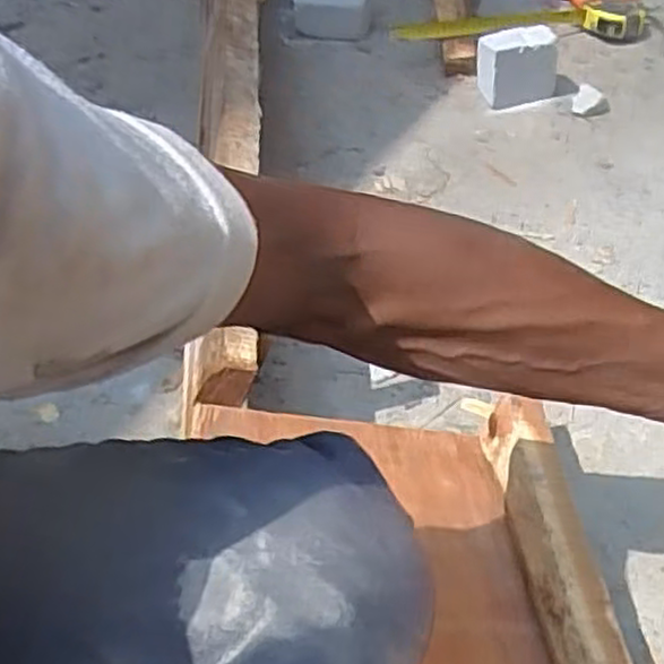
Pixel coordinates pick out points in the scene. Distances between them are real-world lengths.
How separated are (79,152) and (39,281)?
39mm

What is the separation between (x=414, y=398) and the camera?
82.0cm

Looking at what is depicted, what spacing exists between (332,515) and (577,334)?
0.151 metres

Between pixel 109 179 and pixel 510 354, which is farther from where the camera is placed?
pixel 510 354

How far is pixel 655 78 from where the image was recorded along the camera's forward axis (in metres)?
1.186

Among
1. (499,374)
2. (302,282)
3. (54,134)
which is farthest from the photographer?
(499,374)

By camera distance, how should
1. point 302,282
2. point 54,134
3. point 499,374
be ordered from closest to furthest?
point 54,134, point 302,282, point 499,374

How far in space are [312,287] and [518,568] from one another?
38.8 cm

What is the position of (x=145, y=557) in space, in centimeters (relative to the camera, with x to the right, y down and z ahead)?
(-6.0, 7.7, 30.0)

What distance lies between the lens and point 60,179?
250 mm

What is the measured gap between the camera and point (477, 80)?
3.783 ft

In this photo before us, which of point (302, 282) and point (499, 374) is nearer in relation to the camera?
point (302, 282)

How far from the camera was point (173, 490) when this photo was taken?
0.319 meters

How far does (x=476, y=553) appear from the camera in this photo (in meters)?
0.643

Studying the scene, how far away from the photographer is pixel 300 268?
34.2 centimetres

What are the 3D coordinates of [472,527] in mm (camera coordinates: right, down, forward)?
(120, 160, 659)

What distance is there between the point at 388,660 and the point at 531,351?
0.156 m

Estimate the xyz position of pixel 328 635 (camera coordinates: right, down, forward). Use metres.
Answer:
(0.002, 0.100, 0.276)

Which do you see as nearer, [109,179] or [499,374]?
[109,179]

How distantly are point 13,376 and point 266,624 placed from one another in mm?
114

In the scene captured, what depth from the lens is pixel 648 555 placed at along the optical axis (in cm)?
66.5

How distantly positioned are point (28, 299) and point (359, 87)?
3.602ft

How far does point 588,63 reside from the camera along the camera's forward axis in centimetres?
122.1
